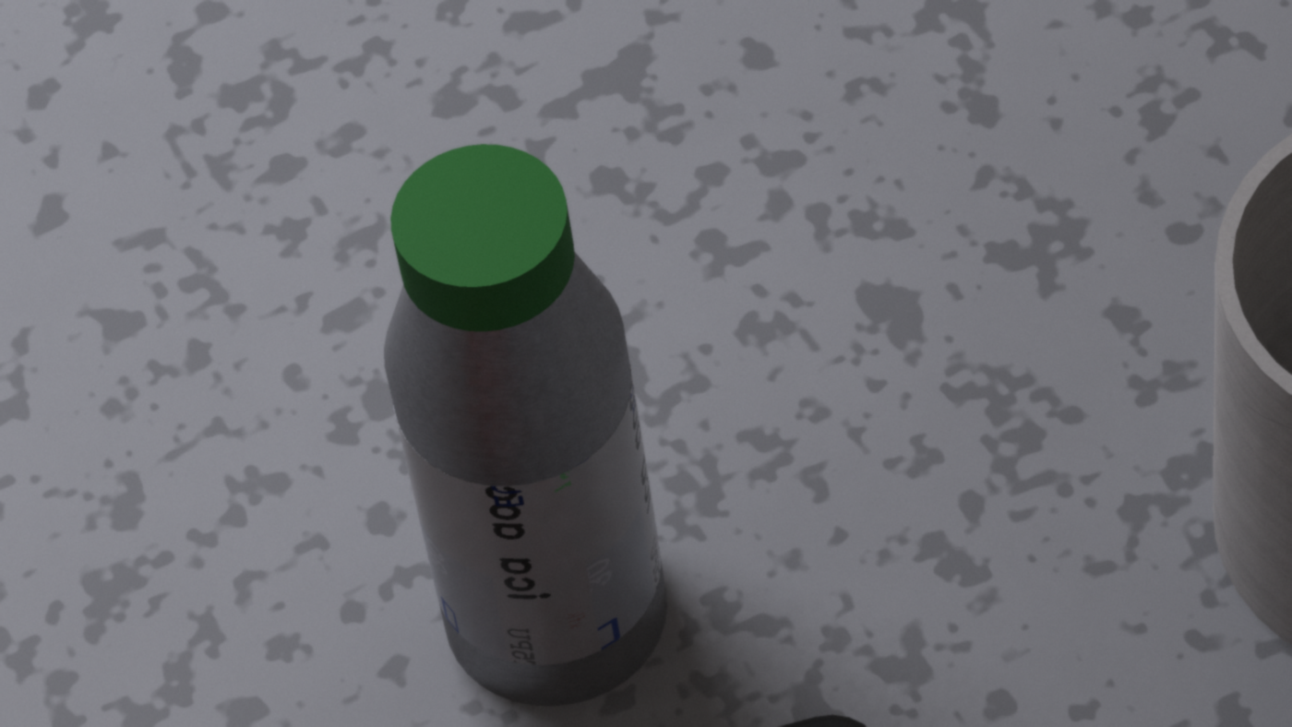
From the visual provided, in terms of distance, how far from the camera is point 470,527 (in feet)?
2.89

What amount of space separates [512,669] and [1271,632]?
141 mm

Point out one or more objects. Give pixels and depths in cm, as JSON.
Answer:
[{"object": "bottle", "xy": [520, 433], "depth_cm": 85.4}]

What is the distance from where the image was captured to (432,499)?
0.88 metres

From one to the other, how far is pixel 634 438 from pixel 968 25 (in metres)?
0.17

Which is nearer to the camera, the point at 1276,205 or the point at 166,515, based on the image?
the point at 1276,205

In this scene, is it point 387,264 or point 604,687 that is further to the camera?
point 387,264

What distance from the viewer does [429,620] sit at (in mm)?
940

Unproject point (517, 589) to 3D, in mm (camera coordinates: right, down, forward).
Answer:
(-23, 41, 893)

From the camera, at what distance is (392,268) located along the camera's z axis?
0.99 meters

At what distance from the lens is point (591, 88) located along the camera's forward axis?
1.01 m

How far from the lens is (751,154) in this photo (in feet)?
3.27

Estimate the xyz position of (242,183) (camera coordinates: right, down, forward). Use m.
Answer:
(-0.082, -0.037, 1.004)

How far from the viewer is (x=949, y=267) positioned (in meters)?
0.98

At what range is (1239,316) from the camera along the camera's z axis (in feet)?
2.84

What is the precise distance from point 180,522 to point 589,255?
99 mm

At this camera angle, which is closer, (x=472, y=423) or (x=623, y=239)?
(x=472, y=423)

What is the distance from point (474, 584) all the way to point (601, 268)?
107mm
